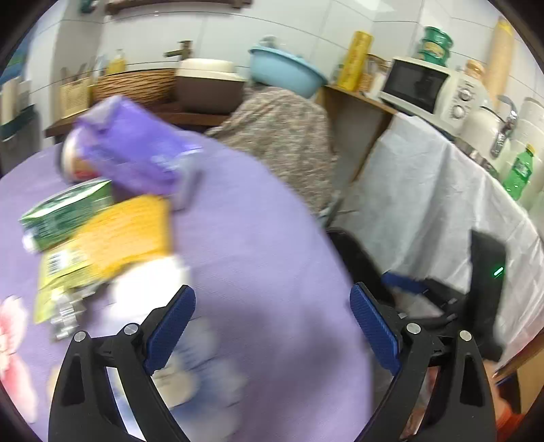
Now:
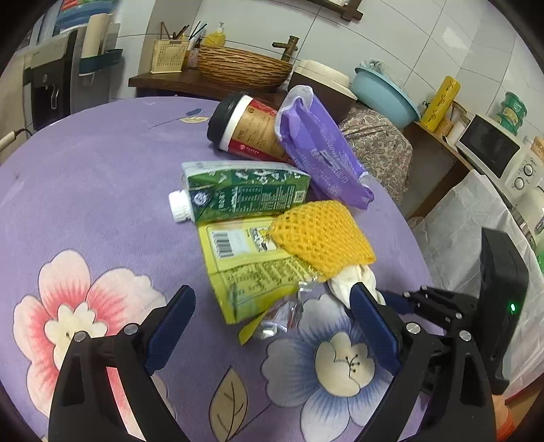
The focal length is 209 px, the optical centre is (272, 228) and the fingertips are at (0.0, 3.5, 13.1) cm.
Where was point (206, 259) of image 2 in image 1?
[40, 279]
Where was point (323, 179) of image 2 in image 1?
[121, 178]
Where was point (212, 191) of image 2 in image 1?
[37, 224]
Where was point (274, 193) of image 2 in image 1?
[79, 209]
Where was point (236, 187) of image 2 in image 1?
[50, 214]
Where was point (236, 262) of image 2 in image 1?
[55, 276]
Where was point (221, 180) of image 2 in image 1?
[39, 213]
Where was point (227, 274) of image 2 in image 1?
[48, 288]
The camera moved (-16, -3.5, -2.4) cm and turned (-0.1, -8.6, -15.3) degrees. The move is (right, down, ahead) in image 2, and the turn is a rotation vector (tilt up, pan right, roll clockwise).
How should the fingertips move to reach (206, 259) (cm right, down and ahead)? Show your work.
In image 1: (40, 279)
Lens distortion: too large to triangulate
Depth by eye ≈ 16.2 cm
Right of the camera ≈ -5.3 cm
Down from the camera ≈ 2.5 cm
From the fingertips = (right, down, depth) − fingertips = (-5.3, 2.5, 16.2) − (0.0, 3.5, 13.1) = (-5.3, -1.0, 3.1) cm
Is that point where the fingertips would close? no
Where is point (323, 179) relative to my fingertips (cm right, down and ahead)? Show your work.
In image 1: (121, 178)
Lens distortion: too large to triangulate
Depth by eye ≈ 20.9 cm
Right of the camera ≈ 5.3 cm
Down from the camera ≈ -5.1 cm
From the fingertips = (right, down, depth) − fingertips = (5.3, -5.1, 20.9) − (0.0, 3.5, 13.1) = (5.3, -8.6, 7.8) cm
Is that point where the fingertips would close? no
